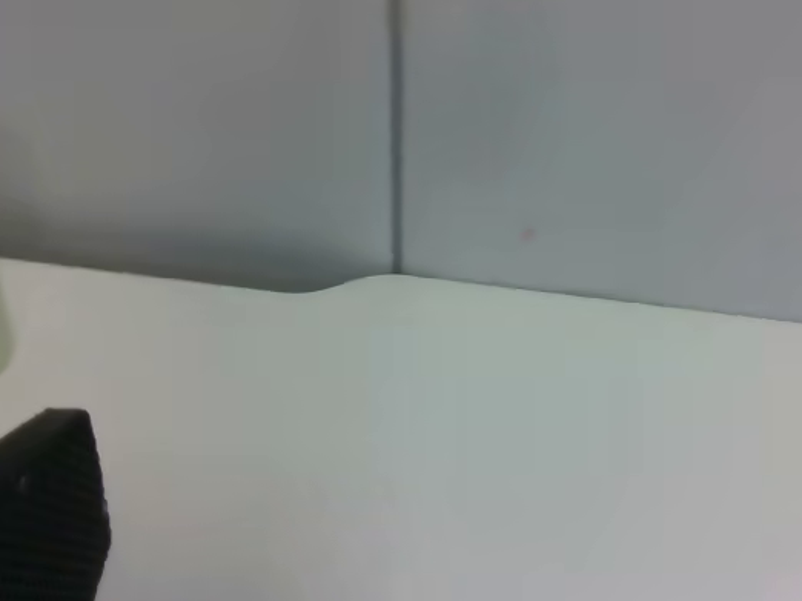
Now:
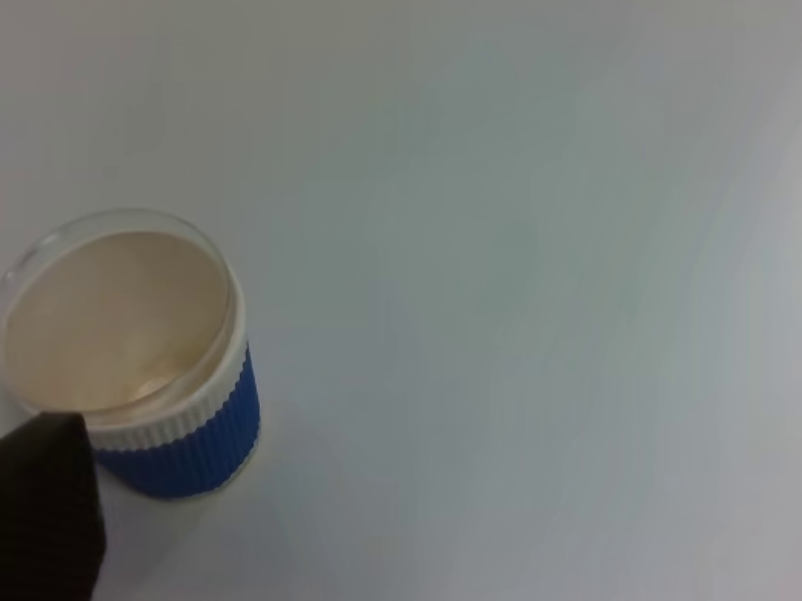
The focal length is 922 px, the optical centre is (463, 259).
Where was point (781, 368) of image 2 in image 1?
out of view
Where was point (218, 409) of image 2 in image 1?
out of view
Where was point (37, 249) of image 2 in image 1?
out of view
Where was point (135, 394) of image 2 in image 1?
out of view
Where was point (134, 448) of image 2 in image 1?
out of view
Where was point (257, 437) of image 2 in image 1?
out of view
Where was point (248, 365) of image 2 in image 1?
out of view
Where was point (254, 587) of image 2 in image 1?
out of view
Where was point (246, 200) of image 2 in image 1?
out of view
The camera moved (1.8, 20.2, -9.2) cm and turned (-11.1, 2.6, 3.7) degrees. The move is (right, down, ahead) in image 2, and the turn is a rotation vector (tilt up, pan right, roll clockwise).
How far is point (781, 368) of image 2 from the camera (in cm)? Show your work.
In image 1: out of view, so can't triangulate
Depth ≈ 38.8 cm
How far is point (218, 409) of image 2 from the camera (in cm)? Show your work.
In image 1: out of view, so can't triangulate
Depth ≈ 30.1 cm
